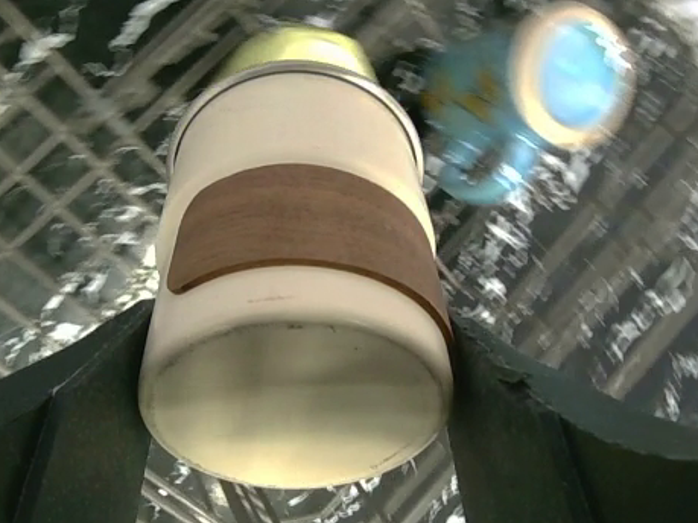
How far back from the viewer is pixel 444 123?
433mm

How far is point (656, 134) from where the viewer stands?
620 mm

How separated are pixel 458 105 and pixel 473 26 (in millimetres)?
136

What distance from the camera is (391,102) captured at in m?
0.16

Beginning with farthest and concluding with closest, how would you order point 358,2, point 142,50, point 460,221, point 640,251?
point 640,251 → point 460,221 → point 358,2 → point 142,50

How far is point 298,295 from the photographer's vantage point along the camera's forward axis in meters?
0.10

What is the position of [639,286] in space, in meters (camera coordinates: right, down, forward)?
(0.312, 0.027, 0.657)

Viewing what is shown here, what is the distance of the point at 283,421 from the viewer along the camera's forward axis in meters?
0.12

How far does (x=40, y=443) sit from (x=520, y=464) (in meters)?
0.07

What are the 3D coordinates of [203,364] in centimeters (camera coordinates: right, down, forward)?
(-2.7, 1.9, 10.7)

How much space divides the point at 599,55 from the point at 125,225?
0.33 meters

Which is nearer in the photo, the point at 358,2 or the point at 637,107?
the point at 358,2

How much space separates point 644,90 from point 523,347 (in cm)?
28.2

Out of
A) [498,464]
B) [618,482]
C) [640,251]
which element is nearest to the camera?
[618,482]

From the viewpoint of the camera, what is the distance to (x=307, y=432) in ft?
0.40

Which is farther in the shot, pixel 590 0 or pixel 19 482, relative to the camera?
pixel 590 0

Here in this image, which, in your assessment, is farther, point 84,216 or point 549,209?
point 549,209

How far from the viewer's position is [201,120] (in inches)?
6.14

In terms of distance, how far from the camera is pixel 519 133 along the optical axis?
370mm

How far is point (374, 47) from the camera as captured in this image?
467 millimetres

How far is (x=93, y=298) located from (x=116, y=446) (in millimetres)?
336

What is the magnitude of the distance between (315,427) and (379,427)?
13 mm

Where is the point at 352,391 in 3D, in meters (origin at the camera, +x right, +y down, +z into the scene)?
(0.000, 0.025, 0.115)
